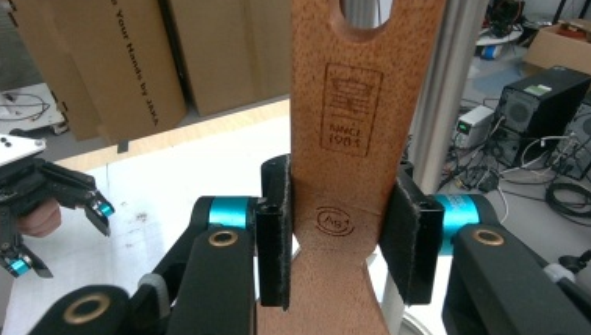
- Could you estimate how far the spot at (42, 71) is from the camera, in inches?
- about 63.7 inches
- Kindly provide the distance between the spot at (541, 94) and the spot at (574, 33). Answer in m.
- about 1.315 metres
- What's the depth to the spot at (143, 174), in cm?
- about 61.9 centimetres
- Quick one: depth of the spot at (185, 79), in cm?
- about 200.1 centimetres
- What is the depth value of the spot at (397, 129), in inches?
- about 3.1 inches
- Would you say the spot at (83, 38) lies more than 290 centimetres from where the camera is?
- no
